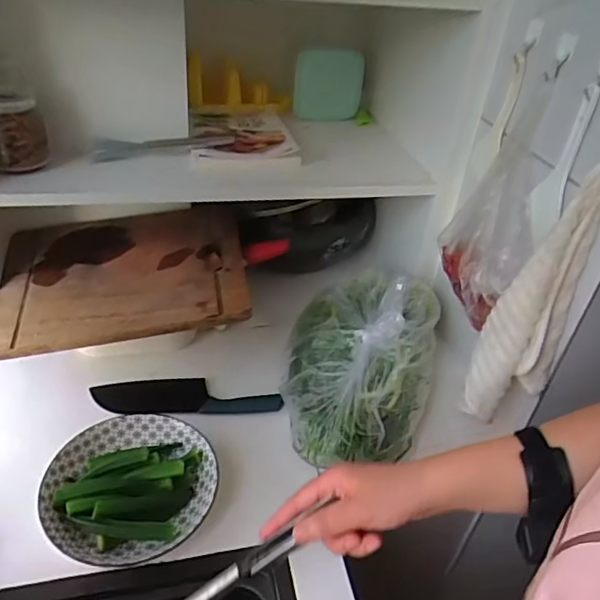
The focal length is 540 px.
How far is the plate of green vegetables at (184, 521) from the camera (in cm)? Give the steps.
Opposite edges: (38, 489), (217, 488)
Real span across the line of sight ~ 21.8 cm
Span in pixels = sqrt((217 - 38)**2 + (489 - 488)**2) = 179 px
Depth = focal length * real span / span in pixels = 540 * 21.8 / 179 = 65.8 cm
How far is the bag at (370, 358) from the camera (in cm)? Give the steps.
Opposite edges: (366, 271), (366, 461)
Real span across the line of sight ~ 28.4 cm
Span in pixels = 461 - 271 = 190 px
Depth = focal length * real span / span in pixels = 540 * 28.4 / 190 = 80.7 cm
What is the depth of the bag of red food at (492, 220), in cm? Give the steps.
Opposite edges: (556, 78), (477, 330)
Real span across the line of sight ~ 36.8 cm
Span in pixels = sqrt((556 - 477)**2 + (330 - 78)**2) = 264 px
Depth = focal length * real span / span in pixels = 540 * 36.8 / 264 = 75.3 cm
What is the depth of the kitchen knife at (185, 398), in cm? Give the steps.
Opposite edges: (91, 396), (281, 396)
Real span across the line of sight ~ 28.4 cm
Span in pixels = 281 - 91 = 190 px
Depth = focal length * real span / span in pixels = 540 * 28.4 / 190 = 80.7 cm
